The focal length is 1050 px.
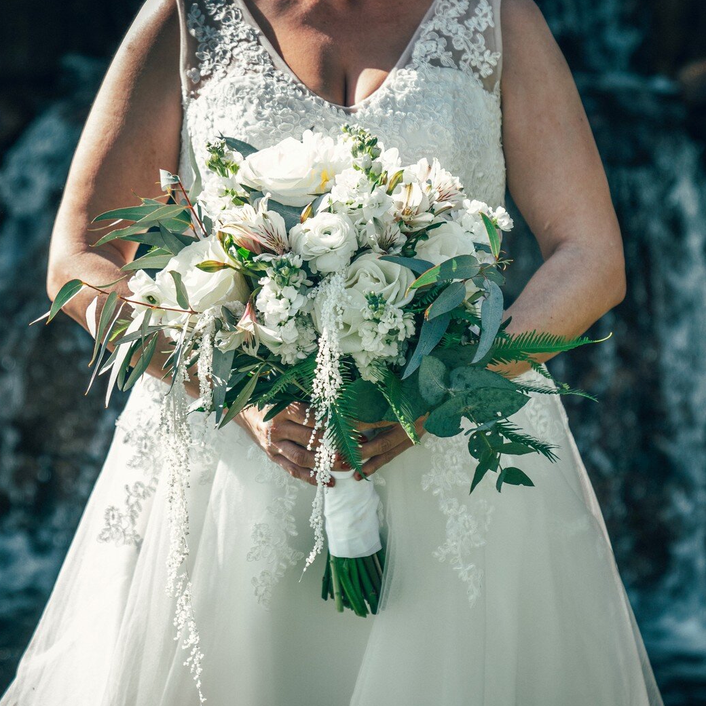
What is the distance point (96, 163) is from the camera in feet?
6.50

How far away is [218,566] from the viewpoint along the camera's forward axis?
1.88 meters

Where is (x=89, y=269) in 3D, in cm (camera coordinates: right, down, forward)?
(-49, -15, 193)

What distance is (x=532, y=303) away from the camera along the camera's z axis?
1.91 metres

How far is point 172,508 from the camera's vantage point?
167cm

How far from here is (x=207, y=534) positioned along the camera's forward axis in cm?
190

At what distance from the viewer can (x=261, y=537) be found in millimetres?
1845

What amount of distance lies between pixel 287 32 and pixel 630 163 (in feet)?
11.4

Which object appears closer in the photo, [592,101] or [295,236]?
[295,236]

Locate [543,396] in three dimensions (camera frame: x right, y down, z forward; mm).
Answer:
(366, 85, 2034)

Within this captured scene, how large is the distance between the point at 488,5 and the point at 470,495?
37.5 inches

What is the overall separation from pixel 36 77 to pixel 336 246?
4.99 meters

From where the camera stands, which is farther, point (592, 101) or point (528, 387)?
point (592, 101)

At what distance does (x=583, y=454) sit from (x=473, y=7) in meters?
3.16

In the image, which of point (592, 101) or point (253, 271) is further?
point (592, 101)

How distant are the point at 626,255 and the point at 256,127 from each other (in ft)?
11.8

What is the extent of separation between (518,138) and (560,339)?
0.49 m

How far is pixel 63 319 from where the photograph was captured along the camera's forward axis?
5327 millimetres

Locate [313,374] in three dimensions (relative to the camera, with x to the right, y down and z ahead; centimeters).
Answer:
(-6, 3, 158)

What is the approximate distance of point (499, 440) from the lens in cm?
159

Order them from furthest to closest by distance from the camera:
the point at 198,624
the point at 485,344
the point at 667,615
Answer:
the point at 667,615 → the point at 198,624 → the point at 485,344

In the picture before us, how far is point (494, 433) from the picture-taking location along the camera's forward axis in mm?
1597

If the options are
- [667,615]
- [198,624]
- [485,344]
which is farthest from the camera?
[667,615]
